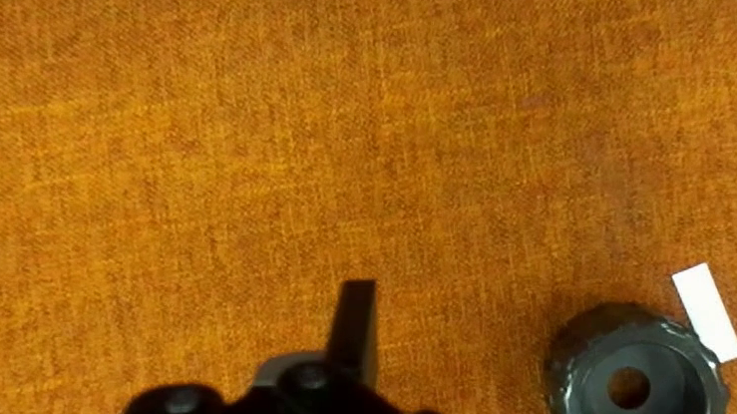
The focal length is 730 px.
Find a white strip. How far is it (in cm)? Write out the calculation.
Pixel: (694, 282)
Edges: (688, 269), (727, 361)
Span in the image = sqrt((727 - 688)^2 + (361 - 269)^2) = 100 px
Real span ≈ 3.7 cm
Depth = focal length * real span / span in the image = 730 * 3.7 / 100 = 27.0 cm
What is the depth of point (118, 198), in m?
0.268
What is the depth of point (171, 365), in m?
0.268
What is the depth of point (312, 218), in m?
0.267
